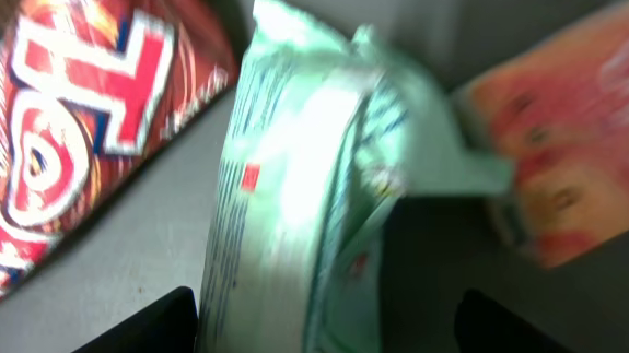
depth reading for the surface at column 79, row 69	8.2 cm
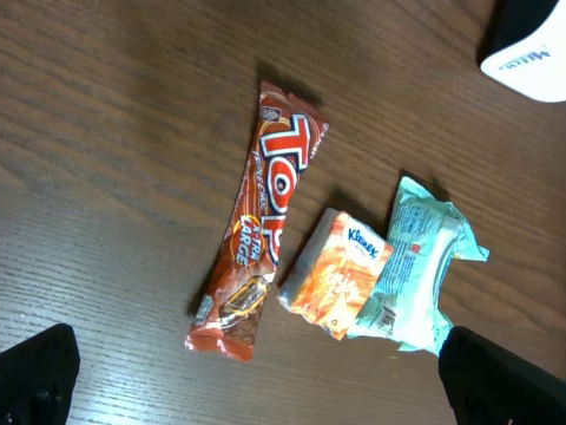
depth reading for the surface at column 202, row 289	25.4 cm
